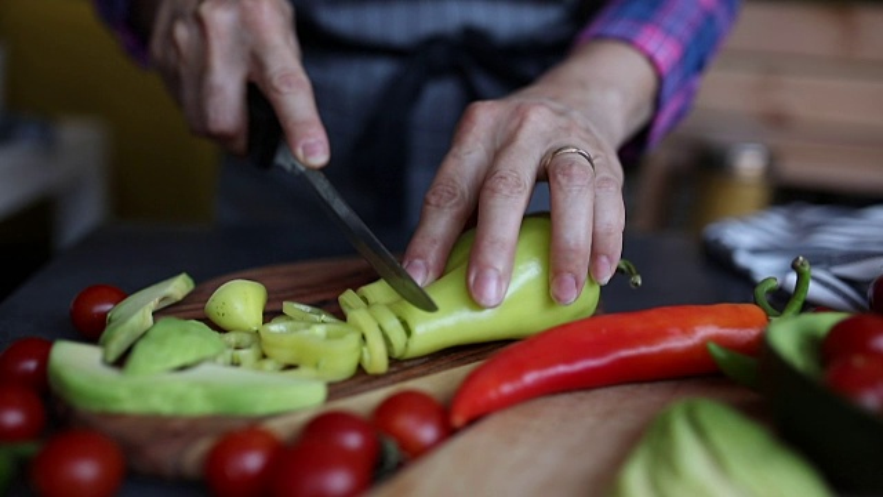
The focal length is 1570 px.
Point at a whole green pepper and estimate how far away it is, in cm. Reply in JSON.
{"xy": [462, 309], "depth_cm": 71.1}
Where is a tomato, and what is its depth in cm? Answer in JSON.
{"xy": [413, 421], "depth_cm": 61.7}
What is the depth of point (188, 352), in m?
0.635
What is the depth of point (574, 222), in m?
0.719
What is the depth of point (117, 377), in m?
0.626
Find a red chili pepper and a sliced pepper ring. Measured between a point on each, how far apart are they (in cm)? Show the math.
Red chili pepper: pixel (620, 349), depth ≈ 68.0 cm
Sliced pepper ring: pixel (313, 347), depth ≈ 66.1 cm
Difference across the image ≈ 13.1 cm
Depth difference = 68.0 − 66.1 = 1.9 cm
Straight-line distance = √(difference across the image² + depth difference²) = √(13.1² + 1.9²) = 13.2 cm
